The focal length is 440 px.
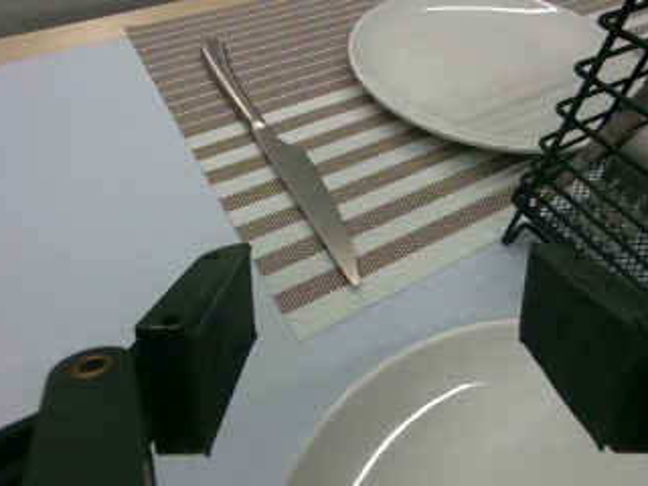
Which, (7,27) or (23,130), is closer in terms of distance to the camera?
(23,130)

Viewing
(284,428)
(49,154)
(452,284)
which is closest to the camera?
(284,428)

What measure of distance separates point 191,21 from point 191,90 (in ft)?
0.324

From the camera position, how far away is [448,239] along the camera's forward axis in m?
0.221

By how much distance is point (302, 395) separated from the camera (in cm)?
17.6

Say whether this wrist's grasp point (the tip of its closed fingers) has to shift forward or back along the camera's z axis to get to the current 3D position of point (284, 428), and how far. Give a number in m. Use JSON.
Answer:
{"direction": "forward", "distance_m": 0.056}

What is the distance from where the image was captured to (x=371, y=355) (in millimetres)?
185

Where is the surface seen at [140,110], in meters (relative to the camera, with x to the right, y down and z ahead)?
(-0.117, -0.085, 0.288)

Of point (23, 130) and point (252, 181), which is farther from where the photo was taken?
point (23, 130)

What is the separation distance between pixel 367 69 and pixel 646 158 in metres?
0.185

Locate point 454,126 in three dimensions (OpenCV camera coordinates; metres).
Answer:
(0.076, -0.068, 0.250)

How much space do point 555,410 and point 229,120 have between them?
0.775 feet

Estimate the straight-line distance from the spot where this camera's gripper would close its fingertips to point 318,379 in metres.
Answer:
0.085

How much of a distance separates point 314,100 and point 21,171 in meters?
0.176

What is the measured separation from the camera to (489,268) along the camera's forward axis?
21.1 centimetres

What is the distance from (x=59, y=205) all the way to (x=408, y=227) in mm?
183

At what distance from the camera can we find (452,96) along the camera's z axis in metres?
0.286

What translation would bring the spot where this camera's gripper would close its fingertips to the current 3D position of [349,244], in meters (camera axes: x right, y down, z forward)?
(-0.004, -0.007, 0.104)

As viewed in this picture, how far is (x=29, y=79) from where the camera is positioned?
312mm

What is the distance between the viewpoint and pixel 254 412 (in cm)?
17.2

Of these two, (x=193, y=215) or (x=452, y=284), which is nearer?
(x=452, y=284)

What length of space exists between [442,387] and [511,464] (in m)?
0.035

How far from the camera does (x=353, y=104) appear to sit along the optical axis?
0.290 meters

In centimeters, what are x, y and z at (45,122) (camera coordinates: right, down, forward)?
(-17.2, -7.5, 28.3)

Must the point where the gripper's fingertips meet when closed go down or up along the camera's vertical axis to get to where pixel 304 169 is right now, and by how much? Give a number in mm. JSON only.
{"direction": "up", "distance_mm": 49}

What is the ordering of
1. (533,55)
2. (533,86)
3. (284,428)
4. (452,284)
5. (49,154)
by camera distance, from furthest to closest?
(533,55)
(533,86)
(49,154)
(452,284)
(284,428)

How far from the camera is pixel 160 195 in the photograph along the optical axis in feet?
0.795
